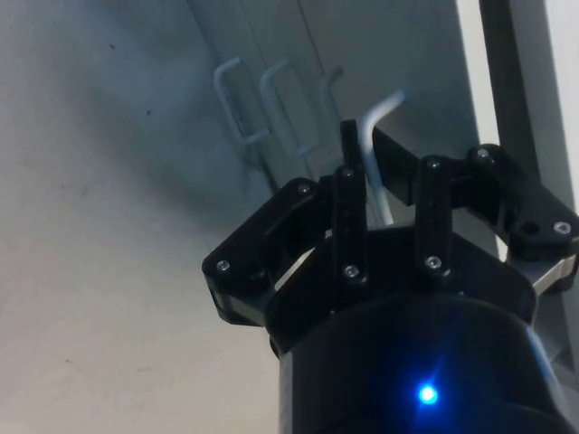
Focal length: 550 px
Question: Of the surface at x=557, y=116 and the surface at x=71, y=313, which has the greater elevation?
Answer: The surface at x=557, y=116

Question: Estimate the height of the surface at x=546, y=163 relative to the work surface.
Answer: 12.8 in

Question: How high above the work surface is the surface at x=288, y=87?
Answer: 4.9 in

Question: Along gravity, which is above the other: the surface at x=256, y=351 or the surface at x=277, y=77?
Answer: The surface at x=277, y=77

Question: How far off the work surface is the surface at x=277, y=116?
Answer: 3.7 in

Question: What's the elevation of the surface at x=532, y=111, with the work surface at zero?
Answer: 12.7 in

